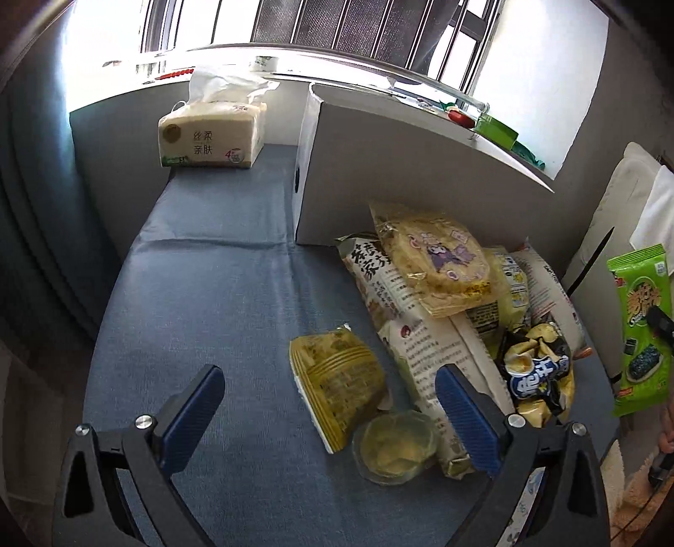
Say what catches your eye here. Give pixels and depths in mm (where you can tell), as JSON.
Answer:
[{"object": "small clear cup", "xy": [396, 446]}, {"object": "tabletop", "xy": [219, 294], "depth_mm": 166}, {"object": "long white noodle bag", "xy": [413, 336], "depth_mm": 136}, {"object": "open white cardboard box", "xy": [379, 168], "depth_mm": 169}, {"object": "yellow-green wrapped packet", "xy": [337, 386], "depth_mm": 107}]

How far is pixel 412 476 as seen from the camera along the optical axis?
112mm

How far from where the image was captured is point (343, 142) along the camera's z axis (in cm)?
15.1

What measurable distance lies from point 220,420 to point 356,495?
0.082m

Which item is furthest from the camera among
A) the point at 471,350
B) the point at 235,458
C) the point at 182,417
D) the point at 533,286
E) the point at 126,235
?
the point at 126,235

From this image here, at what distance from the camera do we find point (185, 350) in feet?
0.443

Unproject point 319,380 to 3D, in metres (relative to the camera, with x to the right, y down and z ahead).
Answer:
(-0.005, 0.040, 0.110)

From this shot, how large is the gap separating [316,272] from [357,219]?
0.177 feet

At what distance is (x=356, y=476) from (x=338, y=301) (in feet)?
0.384

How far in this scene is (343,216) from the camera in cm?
19.9

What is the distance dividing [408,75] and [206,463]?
1.000 m

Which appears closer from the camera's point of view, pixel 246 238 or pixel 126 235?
pixel 246 238

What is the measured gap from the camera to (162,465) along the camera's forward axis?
5.1cm

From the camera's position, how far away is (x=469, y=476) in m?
0.114

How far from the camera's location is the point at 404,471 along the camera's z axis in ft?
0.365

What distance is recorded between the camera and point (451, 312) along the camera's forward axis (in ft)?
0.414

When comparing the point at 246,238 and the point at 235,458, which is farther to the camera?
the point at 246,238

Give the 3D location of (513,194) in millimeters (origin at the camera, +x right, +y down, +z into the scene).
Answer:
(181, -96, 198)
